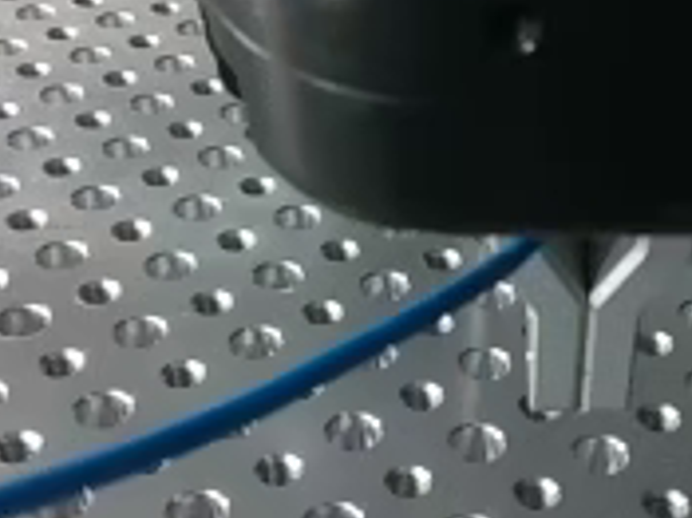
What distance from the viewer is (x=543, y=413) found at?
19.4 centimetres

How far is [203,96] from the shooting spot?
0.283 m

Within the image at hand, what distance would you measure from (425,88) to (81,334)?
0.143m

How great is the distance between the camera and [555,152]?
83mm

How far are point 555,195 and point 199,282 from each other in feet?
0.476

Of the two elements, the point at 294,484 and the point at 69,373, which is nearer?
the point at 294,484

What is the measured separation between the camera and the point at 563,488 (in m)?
0.181

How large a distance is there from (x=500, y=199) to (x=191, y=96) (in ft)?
0.670

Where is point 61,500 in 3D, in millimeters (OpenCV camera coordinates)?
(-41, 35, 180)

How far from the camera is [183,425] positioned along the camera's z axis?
0.634 feet

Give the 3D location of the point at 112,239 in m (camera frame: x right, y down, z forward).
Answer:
(-0.044, -0.004, 0.236)

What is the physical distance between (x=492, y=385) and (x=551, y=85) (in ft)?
0.414

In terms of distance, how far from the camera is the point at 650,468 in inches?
7.25

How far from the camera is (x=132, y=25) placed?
1.027ft

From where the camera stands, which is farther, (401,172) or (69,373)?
(69,373)

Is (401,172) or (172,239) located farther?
(172,239)

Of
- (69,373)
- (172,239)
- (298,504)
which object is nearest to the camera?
(298,504)

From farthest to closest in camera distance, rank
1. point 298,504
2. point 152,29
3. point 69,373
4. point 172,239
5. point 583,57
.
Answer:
1. point 152,29
2. point 172,239
3. point 69,373
4. point 298,504
5. point 583,57

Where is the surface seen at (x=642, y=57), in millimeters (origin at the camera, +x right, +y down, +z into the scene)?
(19, -13, 77)

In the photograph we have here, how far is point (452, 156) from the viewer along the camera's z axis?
3.34 inches

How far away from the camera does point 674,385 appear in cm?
20.0

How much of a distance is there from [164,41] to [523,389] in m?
0.150
